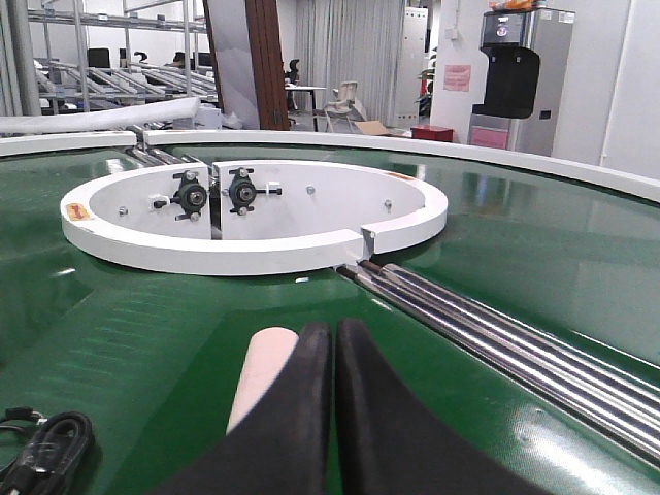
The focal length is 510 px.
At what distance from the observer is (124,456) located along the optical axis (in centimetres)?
35.8

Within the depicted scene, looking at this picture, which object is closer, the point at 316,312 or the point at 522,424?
the point at 522,424

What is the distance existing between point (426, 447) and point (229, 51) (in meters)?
2.287

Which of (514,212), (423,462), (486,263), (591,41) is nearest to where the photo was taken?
(423,462)

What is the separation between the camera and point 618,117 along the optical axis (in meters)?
3.105

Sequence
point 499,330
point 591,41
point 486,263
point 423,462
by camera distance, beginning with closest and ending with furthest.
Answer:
point 423,462, point 499,330, point 486,263, point 591,41

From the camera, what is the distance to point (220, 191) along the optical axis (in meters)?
1.116

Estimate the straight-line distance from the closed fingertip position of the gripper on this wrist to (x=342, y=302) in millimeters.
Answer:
462

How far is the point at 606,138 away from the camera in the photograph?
318.0 cm

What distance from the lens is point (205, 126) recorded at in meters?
2.014

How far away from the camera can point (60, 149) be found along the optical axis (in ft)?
4.511

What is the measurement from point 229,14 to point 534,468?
206.2 cm

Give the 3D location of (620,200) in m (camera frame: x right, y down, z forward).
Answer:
(0.613, -0.062, 1.100)

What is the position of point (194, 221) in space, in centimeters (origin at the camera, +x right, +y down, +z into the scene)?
(-29.2, -1.8, 108.5)

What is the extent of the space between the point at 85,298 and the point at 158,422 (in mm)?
234

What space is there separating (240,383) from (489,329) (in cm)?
30.0

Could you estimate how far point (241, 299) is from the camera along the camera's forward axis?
0.576 m

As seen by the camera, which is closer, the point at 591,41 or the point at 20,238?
the point at 20,238

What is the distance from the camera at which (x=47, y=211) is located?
0.862 metres

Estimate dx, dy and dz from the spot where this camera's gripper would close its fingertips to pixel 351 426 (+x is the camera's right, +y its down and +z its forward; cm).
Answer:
(0.3, 0.1, -4.0)

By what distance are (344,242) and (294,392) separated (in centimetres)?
57.9

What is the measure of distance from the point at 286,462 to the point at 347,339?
4.0 cm

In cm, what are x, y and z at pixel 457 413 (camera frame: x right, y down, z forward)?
(9.8, 14.4, 40.3)

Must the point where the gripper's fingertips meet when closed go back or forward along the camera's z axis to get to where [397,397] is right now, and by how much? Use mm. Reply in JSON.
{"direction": "back", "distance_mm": 37}

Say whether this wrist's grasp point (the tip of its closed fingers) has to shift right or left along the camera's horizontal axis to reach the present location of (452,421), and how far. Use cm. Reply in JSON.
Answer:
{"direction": "right", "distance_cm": 9.2}

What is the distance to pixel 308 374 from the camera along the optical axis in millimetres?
90

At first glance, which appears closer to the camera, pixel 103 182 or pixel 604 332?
pixel 604 332
